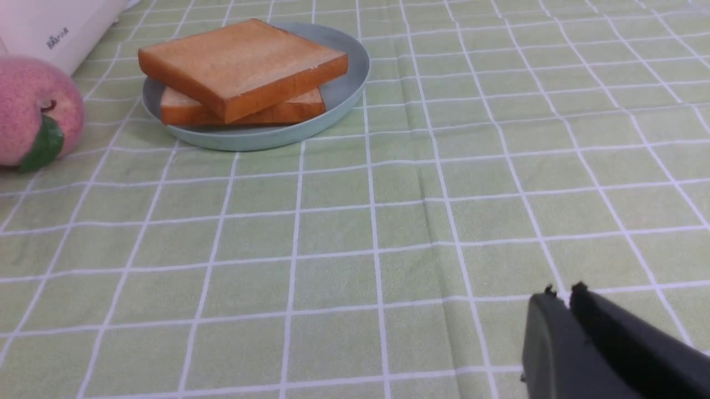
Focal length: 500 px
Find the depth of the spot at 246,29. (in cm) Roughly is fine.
The spot at 246,29 sits about 43 cm away.
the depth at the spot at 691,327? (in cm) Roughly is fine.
I'd estimate 24 cm.
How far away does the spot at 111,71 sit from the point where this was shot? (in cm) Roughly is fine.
It's 48 cm away.
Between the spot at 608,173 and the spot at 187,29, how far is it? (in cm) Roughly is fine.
It comes to 44 cm.
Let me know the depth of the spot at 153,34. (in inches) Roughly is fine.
Estimated at 21 in.
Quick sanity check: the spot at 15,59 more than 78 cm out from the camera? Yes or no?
No.
